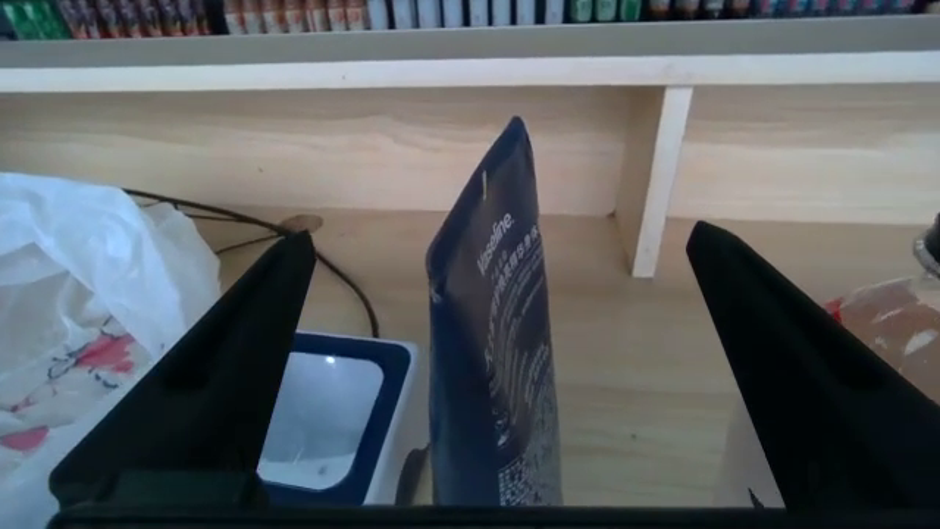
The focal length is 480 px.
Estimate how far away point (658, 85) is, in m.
0.338
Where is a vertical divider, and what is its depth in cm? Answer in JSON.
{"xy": [661, 103], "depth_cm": 33.2}
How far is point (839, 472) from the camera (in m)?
0.072
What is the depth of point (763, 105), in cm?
42.3
